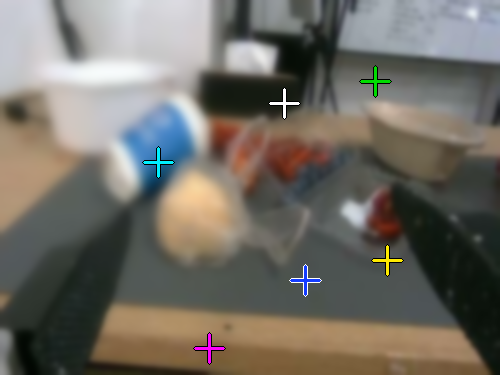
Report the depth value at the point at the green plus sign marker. 272.9 cm
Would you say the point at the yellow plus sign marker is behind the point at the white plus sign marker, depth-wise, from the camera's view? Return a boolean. false
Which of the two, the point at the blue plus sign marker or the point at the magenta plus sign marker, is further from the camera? the point at the blue plus sign marker
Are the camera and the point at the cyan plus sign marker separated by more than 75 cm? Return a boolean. false
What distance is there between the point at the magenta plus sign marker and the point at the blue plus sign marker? 10.5 cm
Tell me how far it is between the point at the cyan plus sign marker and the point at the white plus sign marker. 43.0 cm
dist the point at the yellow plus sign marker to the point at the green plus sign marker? 269.6 cm
